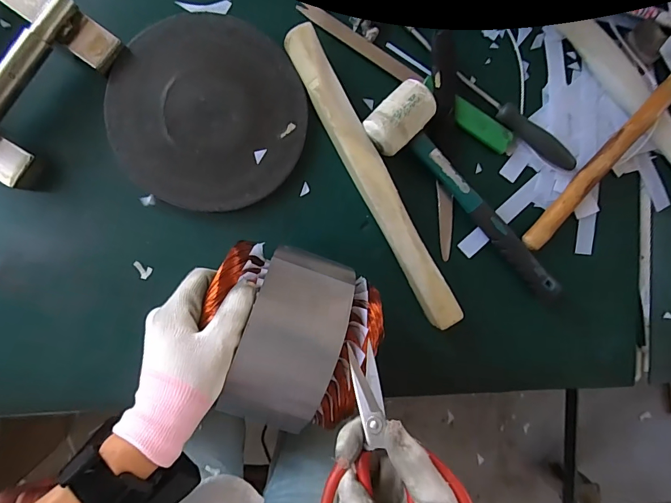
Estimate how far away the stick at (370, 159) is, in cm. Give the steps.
Opposite edges: (293, 27), (449, 327)
Real span parallel to the image plane ≈ 35.2 cm
Span in pixels = sqrt((449 - 293)^2 + (327 - 27)^2) = 338 px
Focal length ≈ 400 px
Depth = focal length * real span / span in pixels = 400 * 35.2 / 338 = 41.7 cm
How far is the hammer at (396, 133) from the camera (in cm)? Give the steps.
Opposite edges: (404, 83), (549, 300)
Real span parallel to the image plane ≈ 28.0 cm
Span in pixels = sqrt((549 - 404)^2 + (300 - 83)^2) = 261 px
Depth = focal length * real span / span in pixels = 400 * 28.0 / 261 = 42.9 cm
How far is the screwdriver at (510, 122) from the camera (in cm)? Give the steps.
Opposite edges: (458, 71), (574, 168)
Real span parallel to the image plane ≈ 16.6 cm
Span in pixels = sqrt((574 - 458)^2 + (168 - 71)^2) = 151 px
Depth = focal length * real span / span in pixels = 400 * 16.6 / 151 = 44.0 cm
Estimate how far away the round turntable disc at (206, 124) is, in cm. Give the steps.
Opposite edges: (103, 112), (308, 112)
Real span parallel to the image plane ≈ 21.0 cm
Span in pixels = 308 - 103 = 205 px
Depth = focal length * real span / span in pixels = 400 * 21.0 / 205 = 41.0 cm
